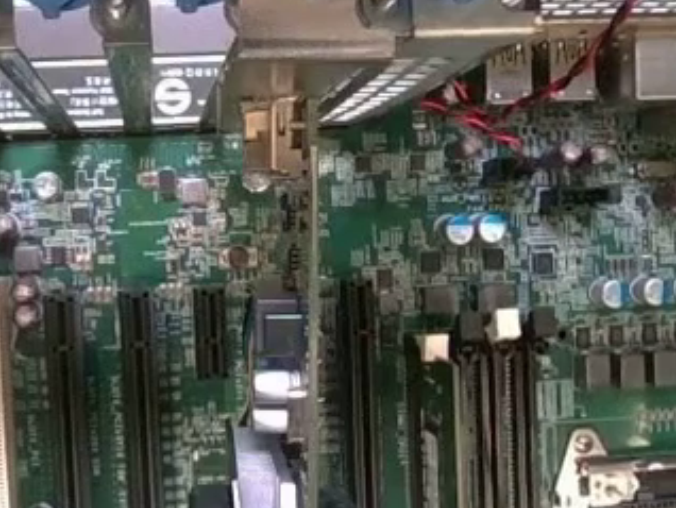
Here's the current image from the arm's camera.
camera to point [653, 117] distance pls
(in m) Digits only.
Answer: 0.251
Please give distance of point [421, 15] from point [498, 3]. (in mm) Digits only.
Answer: 12
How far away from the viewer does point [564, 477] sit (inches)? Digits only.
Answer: 10.1
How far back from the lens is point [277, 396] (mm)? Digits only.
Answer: 146
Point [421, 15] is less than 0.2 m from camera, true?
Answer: yep
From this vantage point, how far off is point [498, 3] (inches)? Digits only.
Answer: 5.2
